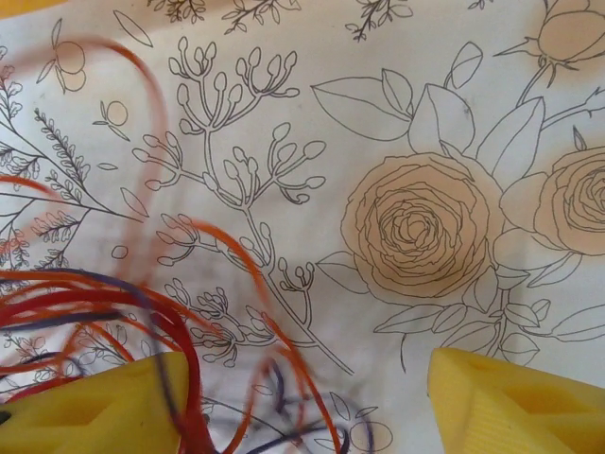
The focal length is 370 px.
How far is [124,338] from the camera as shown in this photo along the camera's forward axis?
12.1cm

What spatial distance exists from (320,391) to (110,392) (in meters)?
0.06

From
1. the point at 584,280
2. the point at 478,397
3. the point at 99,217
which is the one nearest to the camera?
the point at 478,397

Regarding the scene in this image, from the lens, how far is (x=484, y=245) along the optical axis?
0.303 ft

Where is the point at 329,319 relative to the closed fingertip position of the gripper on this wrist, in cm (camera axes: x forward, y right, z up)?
(1.2, 0.6, 0.9)

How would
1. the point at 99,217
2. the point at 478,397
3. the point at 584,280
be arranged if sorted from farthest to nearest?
the point at 99,217, the point at 584,280, the point at 478,397

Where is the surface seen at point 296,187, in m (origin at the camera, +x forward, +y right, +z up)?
(0.099, -0.002, 0.010)

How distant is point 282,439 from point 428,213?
0.278 ft

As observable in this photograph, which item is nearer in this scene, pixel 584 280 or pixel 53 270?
pixel 584 280

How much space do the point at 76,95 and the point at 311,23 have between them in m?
0.07

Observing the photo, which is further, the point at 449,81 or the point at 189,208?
the point at 189,208

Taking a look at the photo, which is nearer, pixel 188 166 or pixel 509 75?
pixel 509 75

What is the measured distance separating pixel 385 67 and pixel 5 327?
0.15 m

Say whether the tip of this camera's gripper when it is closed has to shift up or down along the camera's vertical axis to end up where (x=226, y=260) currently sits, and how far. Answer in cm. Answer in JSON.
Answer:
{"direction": "up", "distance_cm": 2.6}

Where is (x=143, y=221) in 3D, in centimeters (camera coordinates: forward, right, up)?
(11.0, -4.9, 0.1)

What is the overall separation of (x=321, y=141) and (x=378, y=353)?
2.39 inches

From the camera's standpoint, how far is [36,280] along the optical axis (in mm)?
123

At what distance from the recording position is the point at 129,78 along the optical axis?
4.00 inches

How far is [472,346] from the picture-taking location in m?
0.10

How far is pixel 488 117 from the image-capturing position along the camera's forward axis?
86 millimetres

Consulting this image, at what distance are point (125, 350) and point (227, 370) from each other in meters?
0.04

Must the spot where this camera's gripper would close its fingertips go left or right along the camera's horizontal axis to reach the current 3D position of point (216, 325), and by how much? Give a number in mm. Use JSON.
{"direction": "left", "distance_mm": 28}

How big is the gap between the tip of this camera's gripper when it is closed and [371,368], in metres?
0.02

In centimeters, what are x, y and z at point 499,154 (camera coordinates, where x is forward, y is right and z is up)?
(8.7, 4.6, 1.7)

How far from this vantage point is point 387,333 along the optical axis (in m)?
0.10

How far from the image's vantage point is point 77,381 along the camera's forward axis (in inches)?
2.94

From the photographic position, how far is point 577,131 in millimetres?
83
